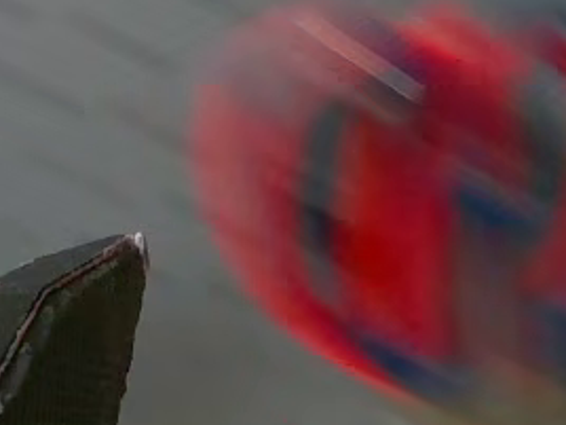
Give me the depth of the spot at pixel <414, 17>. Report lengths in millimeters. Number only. 218
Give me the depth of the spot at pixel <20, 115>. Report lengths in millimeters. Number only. 219
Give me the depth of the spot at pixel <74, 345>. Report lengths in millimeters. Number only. 81
